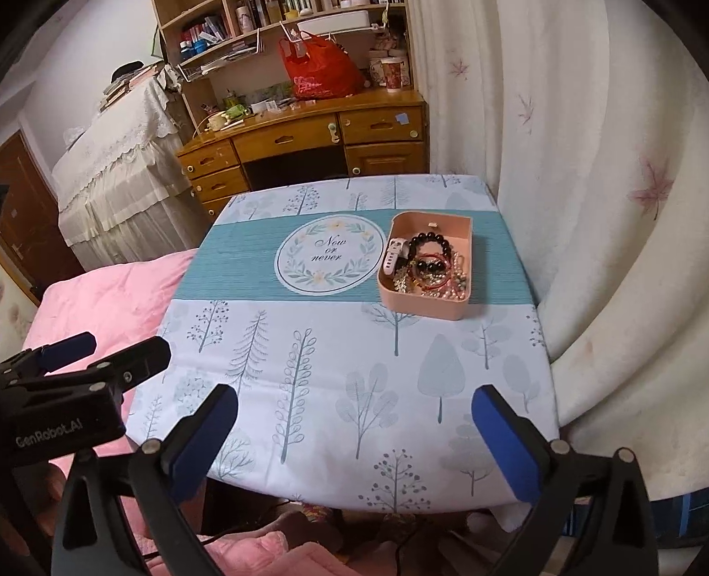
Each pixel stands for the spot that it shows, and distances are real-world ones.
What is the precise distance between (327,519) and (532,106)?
1.094m

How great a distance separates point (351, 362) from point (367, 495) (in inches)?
6.80

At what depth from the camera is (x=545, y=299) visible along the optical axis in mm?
343

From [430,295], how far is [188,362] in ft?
1.316

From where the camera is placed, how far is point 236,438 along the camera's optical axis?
30.9 cm

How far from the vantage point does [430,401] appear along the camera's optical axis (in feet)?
1.012

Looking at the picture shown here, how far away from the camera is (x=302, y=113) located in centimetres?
98.4

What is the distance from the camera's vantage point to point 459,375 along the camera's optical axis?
1.057ft

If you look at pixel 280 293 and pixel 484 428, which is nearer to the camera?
pixel 484 428

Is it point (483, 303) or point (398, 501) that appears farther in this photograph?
point (483, 303)

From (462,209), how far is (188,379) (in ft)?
1.943

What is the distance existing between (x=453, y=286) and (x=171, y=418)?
1.585 ft

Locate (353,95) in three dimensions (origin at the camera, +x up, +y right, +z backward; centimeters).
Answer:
(88.7, -0.7, -107.2)

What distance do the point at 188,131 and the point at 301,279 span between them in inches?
56.64

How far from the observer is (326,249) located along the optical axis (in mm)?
506

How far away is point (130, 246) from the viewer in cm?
140.2

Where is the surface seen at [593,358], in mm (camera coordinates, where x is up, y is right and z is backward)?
(-67, 246, -203)

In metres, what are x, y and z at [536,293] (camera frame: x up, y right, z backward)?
(-0.004, 0.303, -0.396)

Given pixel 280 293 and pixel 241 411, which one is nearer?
pixel 241 411

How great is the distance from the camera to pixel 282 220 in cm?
59.1

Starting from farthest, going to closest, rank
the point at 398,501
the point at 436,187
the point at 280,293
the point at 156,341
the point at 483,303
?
the point at 436,187 > the point at 280,293 > the point at 483,303 > the point at 398,501 > the point at 156,341

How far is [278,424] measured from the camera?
0.316 meters

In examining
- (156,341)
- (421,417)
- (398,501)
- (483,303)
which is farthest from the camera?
(483,303)
